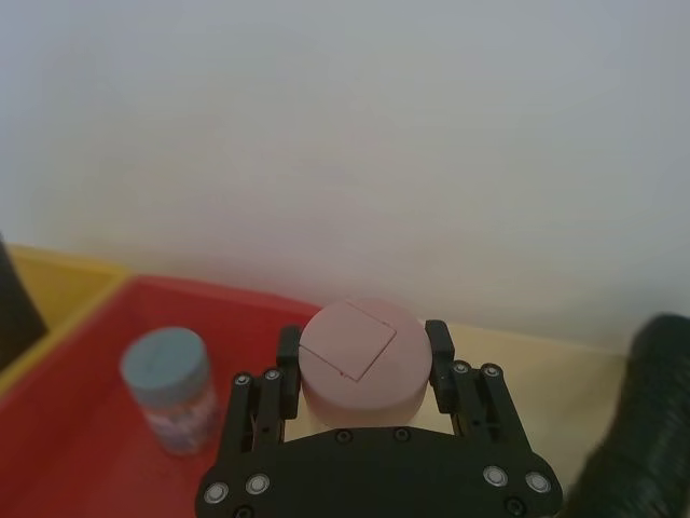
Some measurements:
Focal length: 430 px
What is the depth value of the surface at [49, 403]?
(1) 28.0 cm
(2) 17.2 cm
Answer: (1)
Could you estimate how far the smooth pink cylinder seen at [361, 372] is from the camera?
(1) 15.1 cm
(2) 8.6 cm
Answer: (1)
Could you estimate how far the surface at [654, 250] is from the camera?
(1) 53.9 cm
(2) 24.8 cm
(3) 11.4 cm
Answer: (2)
